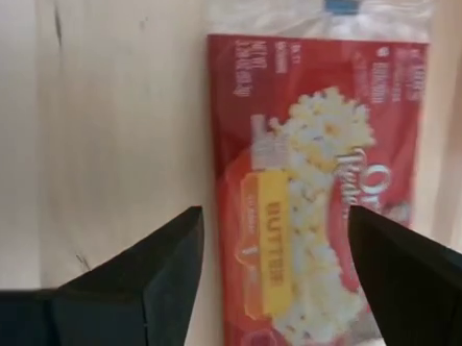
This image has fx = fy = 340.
For the arm to point straight at the bag at column 318, row 57, its up/down shift in the gripper's own frame is 4.7 centimeters up.
I need to move sideways to line up with the bag at column 318, row 57, and the move is 1.7 centimeters right.
For the fingertips to be even with the bag at column 318, row 57, the arm must advance 4.1 centimeters.
